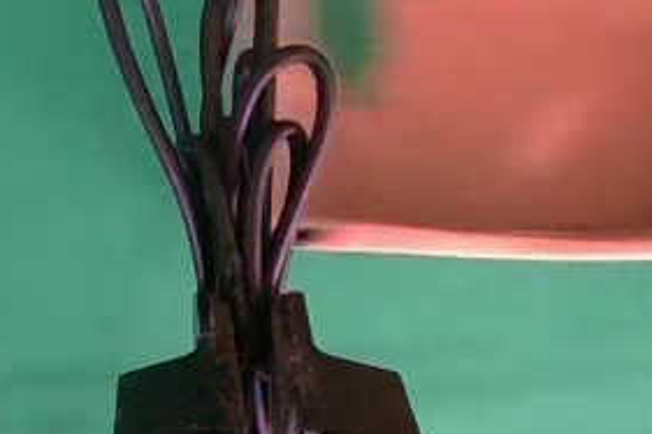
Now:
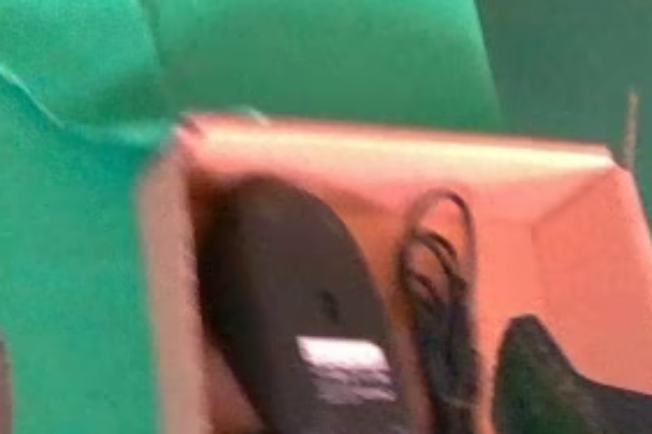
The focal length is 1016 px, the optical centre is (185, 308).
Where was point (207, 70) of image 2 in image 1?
out of view
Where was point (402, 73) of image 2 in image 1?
out of view
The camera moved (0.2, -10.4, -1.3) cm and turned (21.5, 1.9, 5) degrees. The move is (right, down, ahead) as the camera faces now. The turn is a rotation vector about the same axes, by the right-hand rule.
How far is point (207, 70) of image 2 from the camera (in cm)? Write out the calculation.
Same point in image 1: out of view, so can't triangulate
Depth by eye ≈ 40.7 cm
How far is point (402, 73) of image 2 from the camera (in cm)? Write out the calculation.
Same point in image 1: out of view, so can't triangulate
Depth by eye ≈ 44.9 cm
